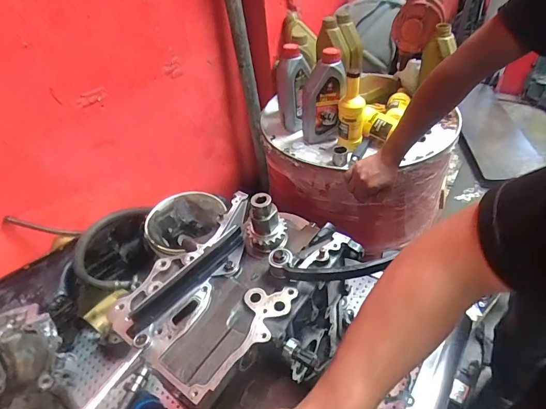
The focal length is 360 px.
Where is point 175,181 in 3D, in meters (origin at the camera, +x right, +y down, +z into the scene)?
(-0.303, -0.073, 1.106)

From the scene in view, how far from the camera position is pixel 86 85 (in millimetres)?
815

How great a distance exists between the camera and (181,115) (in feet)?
3.43

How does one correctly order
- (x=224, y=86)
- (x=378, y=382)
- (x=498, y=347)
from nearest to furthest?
(x=378, y=382), (x=224, y=86), (x=498, y=347)

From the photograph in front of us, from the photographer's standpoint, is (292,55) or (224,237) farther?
(292,55)

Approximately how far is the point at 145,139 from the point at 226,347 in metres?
0.75

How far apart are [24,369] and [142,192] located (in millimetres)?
520

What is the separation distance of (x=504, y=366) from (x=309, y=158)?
42.57 inches

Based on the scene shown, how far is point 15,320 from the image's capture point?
2.015 ft

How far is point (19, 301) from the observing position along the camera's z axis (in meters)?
0.73

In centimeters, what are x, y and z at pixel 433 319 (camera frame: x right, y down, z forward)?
(14.5, 10.4, 32.1)

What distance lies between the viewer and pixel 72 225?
0.87m

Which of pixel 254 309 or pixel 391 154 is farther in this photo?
pixel 391 154

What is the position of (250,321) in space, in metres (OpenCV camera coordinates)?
(-0.026, 0.136, 0.413)

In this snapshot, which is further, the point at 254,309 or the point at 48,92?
the point at 48,92

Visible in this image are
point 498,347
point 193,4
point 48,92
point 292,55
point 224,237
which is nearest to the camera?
point 224,237

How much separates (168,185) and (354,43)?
27.72 inches

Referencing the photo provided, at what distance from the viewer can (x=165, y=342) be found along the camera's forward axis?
1.318 ft

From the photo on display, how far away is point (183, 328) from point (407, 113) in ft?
1.95

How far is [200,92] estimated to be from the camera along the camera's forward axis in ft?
3.50

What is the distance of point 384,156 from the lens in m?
0.79

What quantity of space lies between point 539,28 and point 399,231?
0.58m

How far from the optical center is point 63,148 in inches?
32.14
